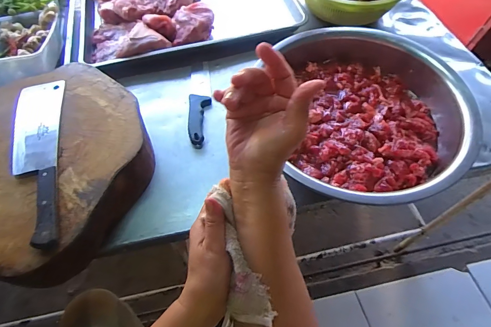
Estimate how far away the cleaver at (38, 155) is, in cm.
59.1
